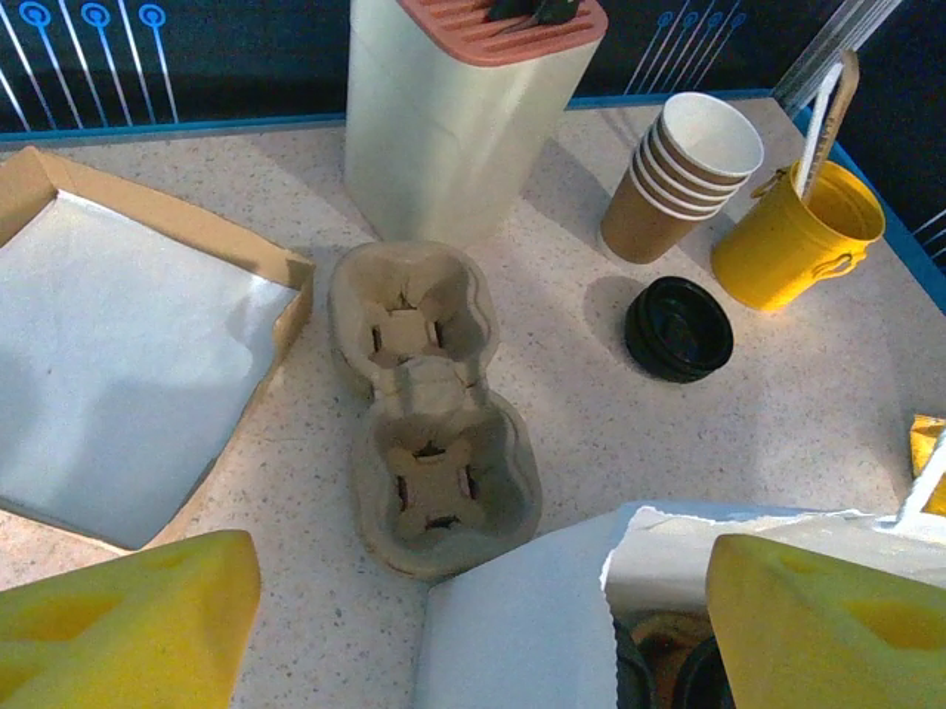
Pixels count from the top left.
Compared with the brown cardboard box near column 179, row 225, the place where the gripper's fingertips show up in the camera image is lower.
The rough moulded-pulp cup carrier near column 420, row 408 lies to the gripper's left.
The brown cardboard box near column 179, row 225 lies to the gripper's left.
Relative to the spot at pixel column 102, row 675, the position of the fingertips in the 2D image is higher.
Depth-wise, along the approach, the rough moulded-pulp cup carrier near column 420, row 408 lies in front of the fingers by 22.2 centimetres.
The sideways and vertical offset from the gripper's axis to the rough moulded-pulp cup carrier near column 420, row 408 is 3.7 centimetres left and 11.2 centimetres down.
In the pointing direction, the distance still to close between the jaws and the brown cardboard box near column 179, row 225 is 33.8 centimetres.
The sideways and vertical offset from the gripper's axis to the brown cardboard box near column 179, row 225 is 21.9 centimetres left and 3.2 centimetres down.
